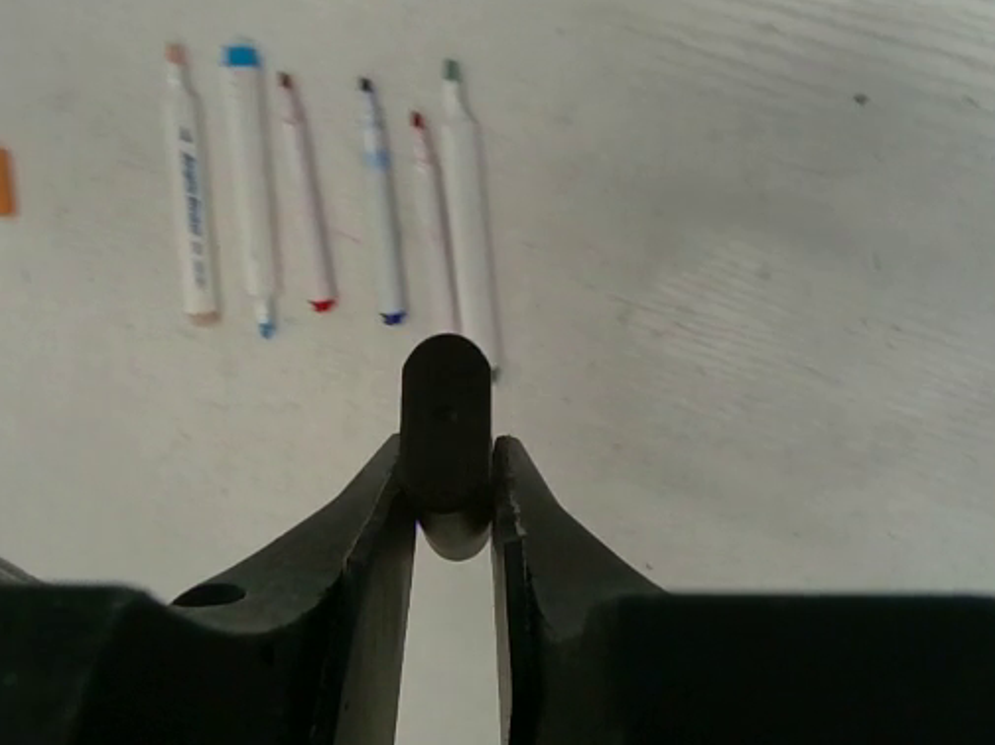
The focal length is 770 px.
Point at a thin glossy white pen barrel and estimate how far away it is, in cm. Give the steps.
Location: (245, 89)
Endpoints: (240, 43), (262, 336)
Apparent size = sqrt((262 - 240)^2 + (336 - 43)^2) = 294 px
Actual size: about 11.2 cm
Depth = focal length * actual size / apparent size = 770 * 11.2 / 294 = 29.3 cm
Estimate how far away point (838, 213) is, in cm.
22.3
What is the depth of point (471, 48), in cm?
24.9
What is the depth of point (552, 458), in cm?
29.1
